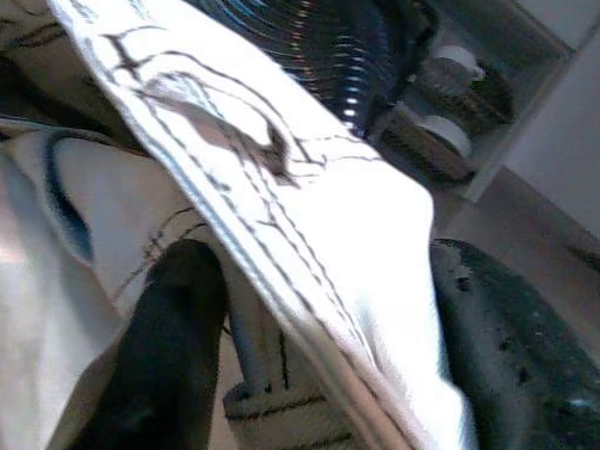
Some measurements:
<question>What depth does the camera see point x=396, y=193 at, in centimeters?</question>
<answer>9.9 cm.</answer>
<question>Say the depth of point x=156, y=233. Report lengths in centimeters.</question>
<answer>11.1 cm.</answer>
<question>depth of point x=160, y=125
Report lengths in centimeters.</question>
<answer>6.6 cm.</answer>
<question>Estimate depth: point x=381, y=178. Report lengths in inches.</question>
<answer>4.0 in.</answer>
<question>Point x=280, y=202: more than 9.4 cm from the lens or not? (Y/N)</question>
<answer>N.</answer>
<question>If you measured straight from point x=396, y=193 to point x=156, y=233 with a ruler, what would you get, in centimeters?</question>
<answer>5.5 cm.</answer>
